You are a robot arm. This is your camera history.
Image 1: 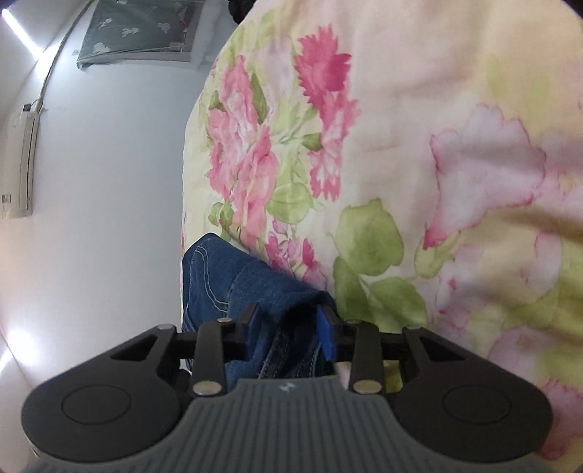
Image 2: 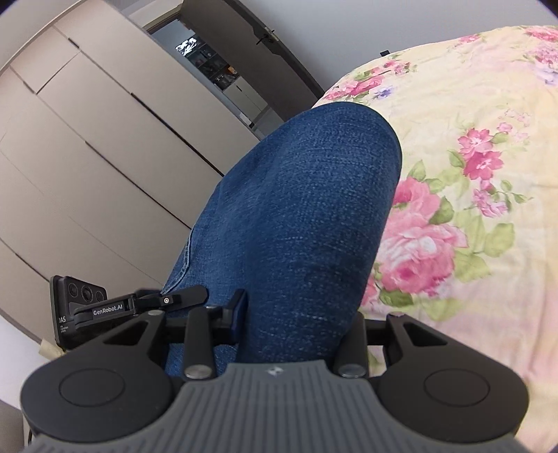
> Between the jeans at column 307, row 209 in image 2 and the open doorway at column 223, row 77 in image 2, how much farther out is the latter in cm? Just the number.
387
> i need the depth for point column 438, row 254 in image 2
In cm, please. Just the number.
29
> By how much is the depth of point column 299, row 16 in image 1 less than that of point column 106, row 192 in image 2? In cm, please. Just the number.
117
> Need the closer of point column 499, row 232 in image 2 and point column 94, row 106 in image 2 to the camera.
point column 499, row 232 in image 2
